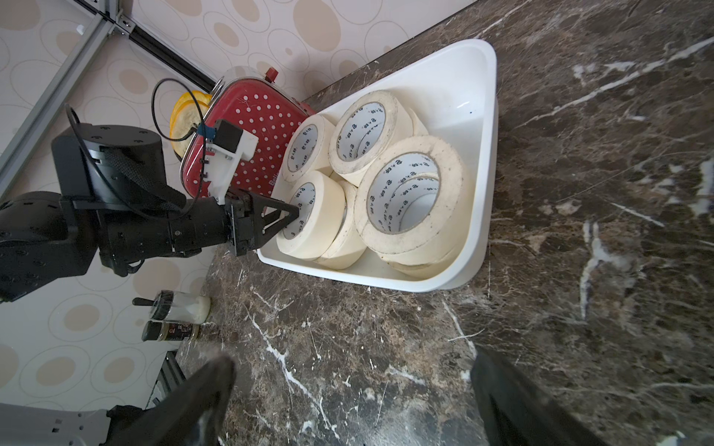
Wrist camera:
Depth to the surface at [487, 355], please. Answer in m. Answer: Close to 0.089m.
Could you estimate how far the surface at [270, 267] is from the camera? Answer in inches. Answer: Looks like 19.7in.
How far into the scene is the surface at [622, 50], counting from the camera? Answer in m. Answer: Estimated at 0.225m.
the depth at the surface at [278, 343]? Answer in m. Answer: The camera is 0.403m from the surface at [278, 343].
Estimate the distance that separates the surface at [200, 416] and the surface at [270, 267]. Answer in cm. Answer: Roughly 44.4cm in a straight line.
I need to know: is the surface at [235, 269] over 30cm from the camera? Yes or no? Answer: Yes.
